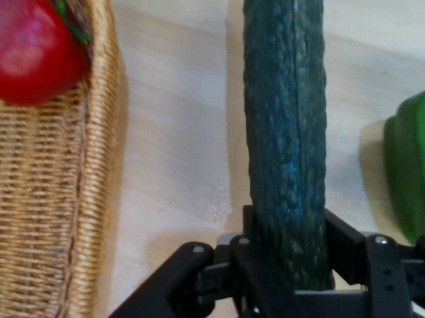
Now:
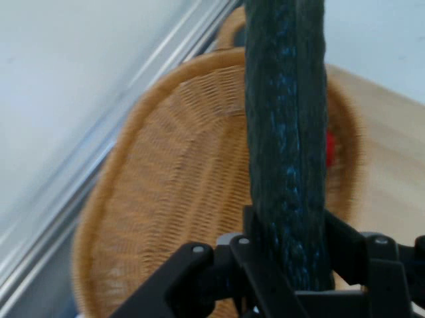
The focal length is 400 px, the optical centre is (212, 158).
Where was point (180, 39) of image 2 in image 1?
out of view
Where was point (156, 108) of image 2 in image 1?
out of view
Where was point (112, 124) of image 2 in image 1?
out of view
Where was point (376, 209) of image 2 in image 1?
[180, 126]
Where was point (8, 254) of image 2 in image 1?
out of view
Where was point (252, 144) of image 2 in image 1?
moved
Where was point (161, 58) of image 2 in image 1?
out of view
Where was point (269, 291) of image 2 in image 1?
on the gripper
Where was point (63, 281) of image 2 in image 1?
out of view
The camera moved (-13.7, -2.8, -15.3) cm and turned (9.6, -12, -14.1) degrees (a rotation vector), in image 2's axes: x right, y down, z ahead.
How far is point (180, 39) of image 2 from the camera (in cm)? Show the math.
Same point in image 1: out of view, so can't triangulate
Depth ≈ 59.6 cm
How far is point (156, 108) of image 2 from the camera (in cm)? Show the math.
Same point in image 1: out of view, so can't triangulate
Depth ≈ 47.0 cm
